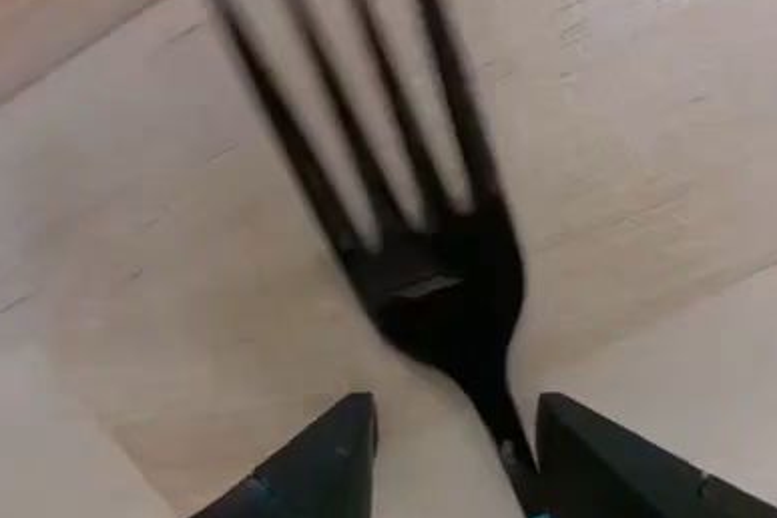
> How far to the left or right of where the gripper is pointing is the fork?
left by 0.5 cm
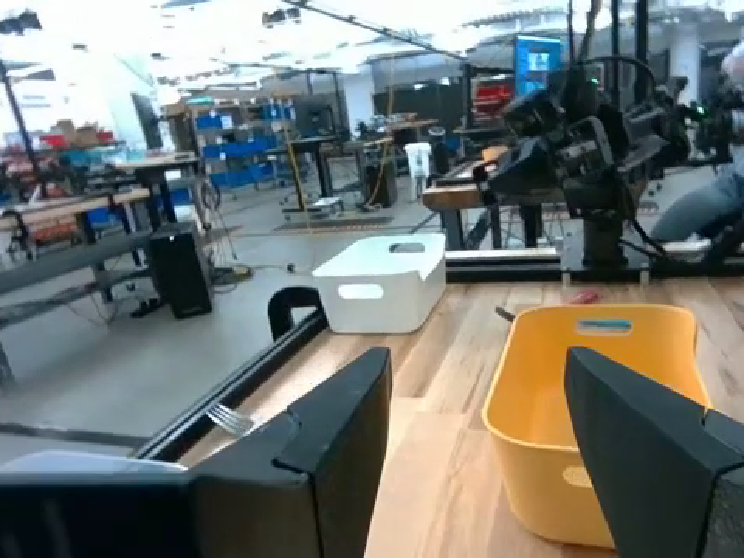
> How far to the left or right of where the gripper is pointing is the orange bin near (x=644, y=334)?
right by 16.4 cm
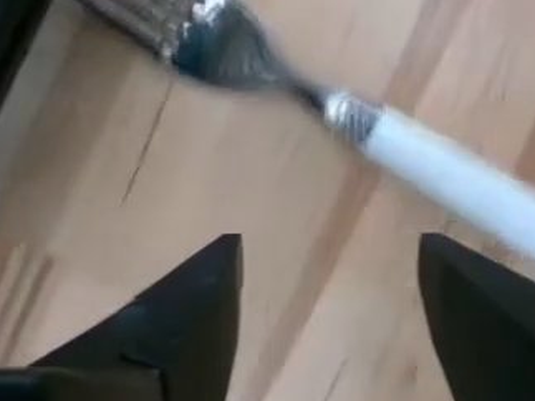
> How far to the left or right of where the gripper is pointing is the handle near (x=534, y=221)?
right by 5.1 cm
